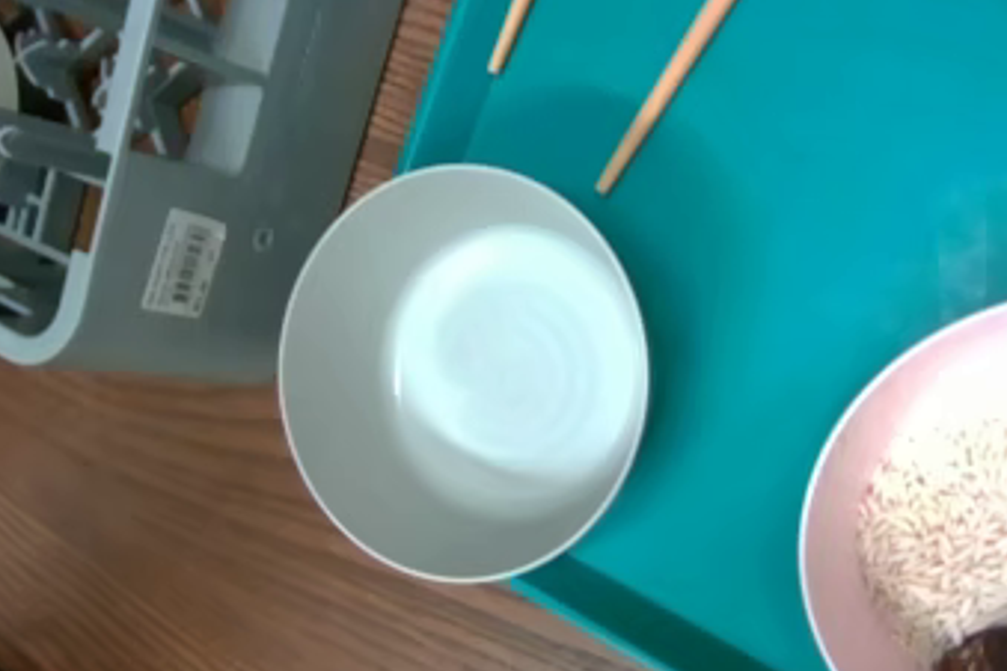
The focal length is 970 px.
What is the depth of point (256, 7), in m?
0.288
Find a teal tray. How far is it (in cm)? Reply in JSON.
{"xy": [955, 138], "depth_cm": 25.1}
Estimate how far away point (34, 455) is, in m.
0.445
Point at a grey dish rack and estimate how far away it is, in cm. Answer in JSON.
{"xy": [194, 10], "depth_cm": 27.2}
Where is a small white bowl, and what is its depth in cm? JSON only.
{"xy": [464, 339], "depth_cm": 32.2}
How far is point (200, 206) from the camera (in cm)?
29.8
